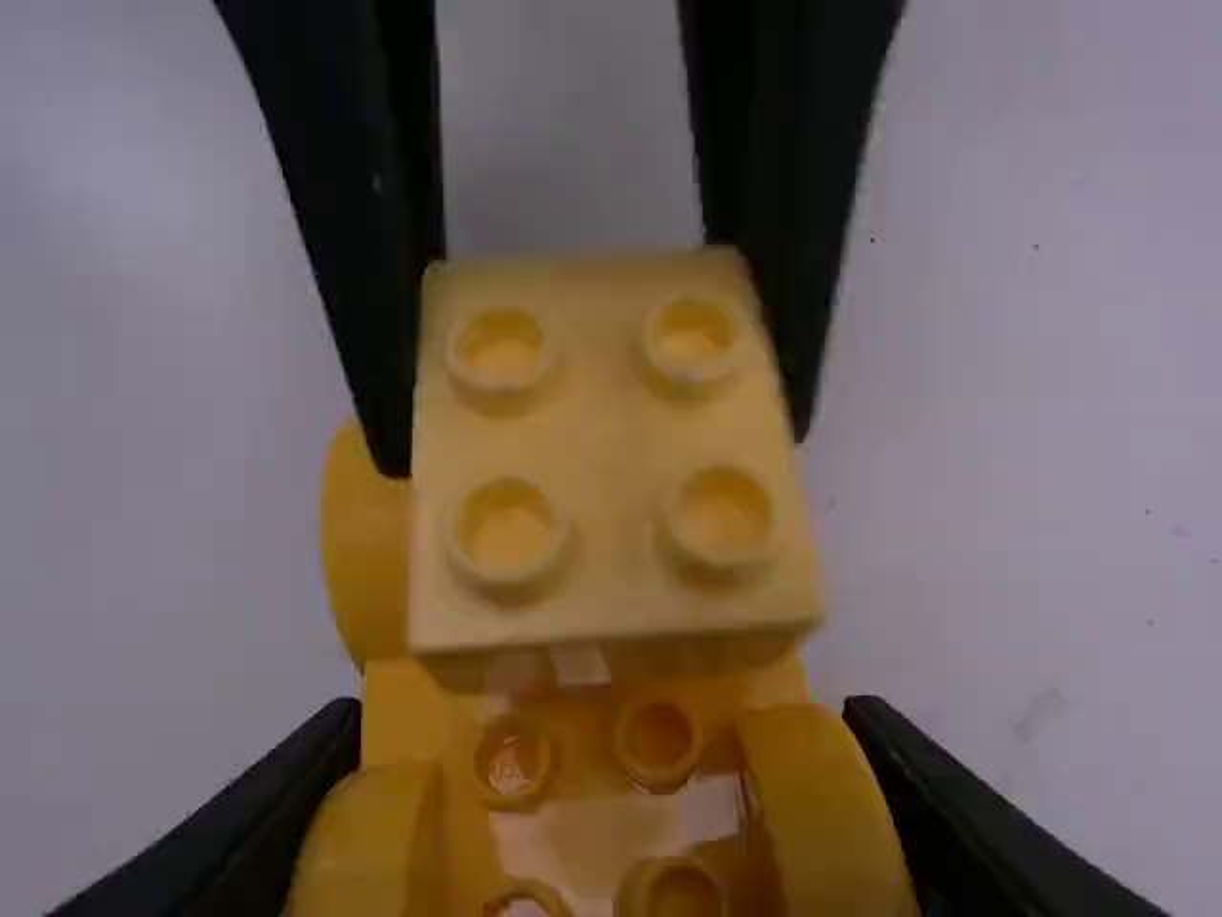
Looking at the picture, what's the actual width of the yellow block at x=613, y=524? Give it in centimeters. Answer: It's about 3.1 centimetres across.
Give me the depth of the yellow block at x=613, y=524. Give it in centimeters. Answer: It's 5.9 centimetres away.
